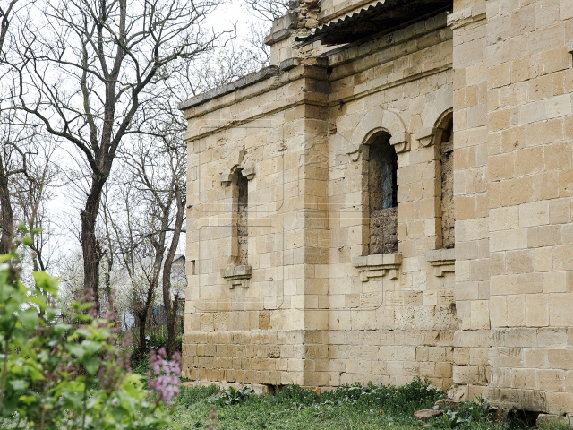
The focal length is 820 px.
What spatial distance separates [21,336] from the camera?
4220 millimetres

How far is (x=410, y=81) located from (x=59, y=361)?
9.15 meters

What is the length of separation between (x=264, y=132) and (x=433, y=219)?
4264mm

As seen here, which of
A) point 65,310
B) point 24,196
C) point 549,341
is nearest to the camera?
point 65,310

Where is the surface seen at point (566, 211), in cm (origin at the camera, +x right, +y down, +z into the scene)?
(297, -3, 868)

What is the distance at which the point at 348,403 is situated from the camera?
11.9 metres

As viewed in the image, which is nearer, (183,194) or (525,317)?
(525,317)

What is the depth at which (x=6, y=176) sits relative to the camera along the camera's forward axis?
66.8ft

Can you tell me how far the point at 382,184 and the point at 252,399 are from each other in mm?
4153

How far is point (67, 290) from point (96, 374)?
2829 cm

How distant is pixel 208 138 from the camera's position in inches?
653

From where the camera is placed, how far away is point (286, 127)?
14281 millimetres

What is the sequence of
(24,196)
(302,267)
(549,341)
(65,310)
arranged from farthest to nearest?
1. (24,196)
2. (302,267)
3. (549,341)
4. (65,310)

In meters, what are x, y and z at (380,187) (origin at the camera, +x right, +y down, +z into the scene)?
(1.55, -0.45, 13.37)

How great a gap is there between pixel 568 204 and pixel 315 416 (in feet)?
15.4

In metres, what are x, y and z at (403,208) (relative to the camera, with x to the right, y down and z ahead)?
(1.78, -0.10, 12.44)

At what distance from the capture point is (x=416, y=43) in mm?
12420

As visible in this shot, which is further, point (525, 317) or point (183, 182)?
point (183, 182)

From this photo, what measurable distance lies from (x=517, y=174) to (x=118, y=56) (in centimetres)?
1578

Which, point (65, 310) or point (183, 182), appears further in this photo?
point (183, 182)

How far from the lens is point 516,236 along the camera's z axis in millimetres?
9185

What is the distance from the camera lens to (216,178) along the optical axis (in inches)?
640

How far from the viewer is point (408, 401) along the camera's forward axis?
437 inches
